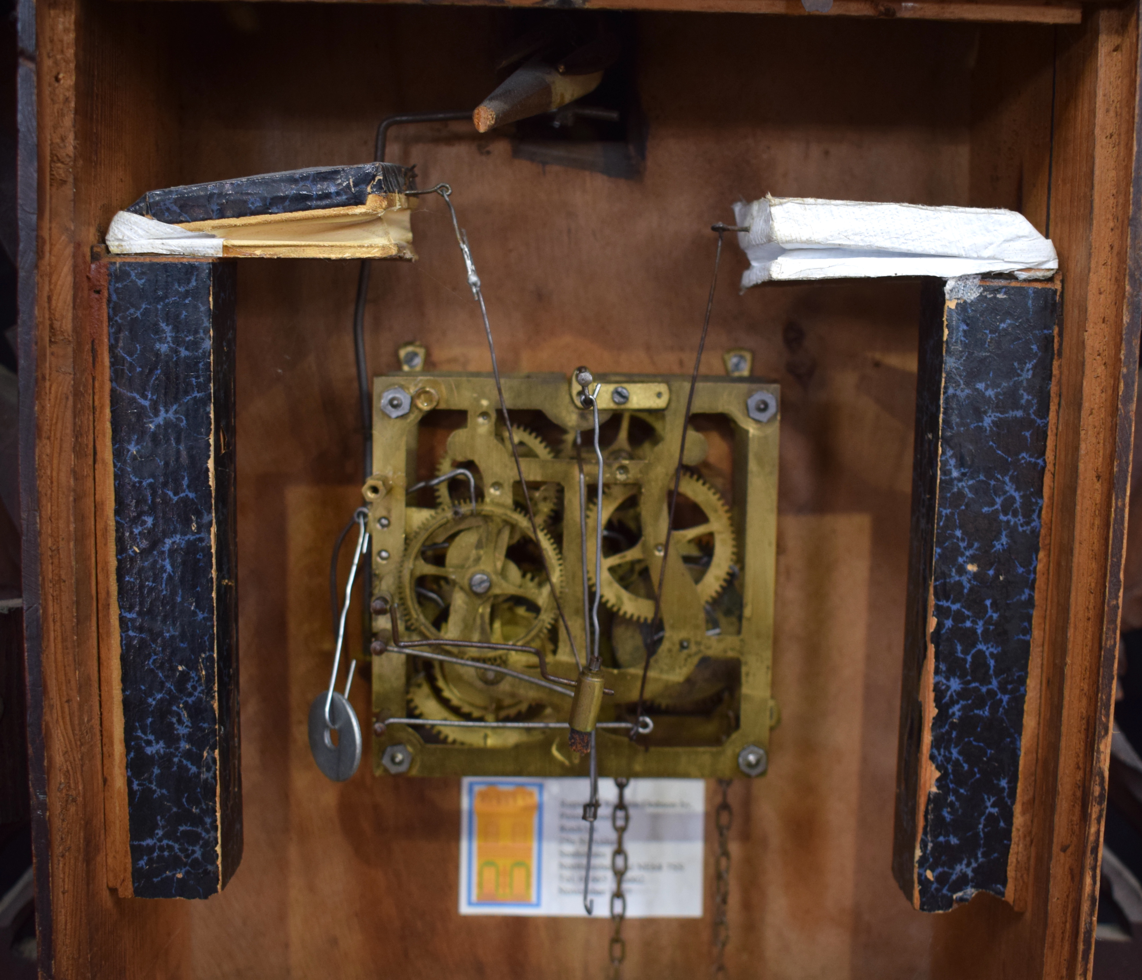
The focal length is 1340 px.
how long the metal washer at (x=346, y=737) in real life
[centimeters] 2.4 centimeters
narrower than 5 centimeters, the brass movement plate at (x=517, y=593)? Nope
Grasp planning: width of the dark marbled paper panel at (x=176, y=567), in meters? 0.028 meters
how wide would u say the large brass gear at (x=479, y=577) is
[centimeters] 4.3 centimeters
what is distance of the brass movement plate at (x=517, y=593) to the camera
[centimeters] 35.7 centimeters
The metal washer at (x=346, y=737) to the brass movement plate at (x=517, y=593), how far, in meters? 0.058 meters
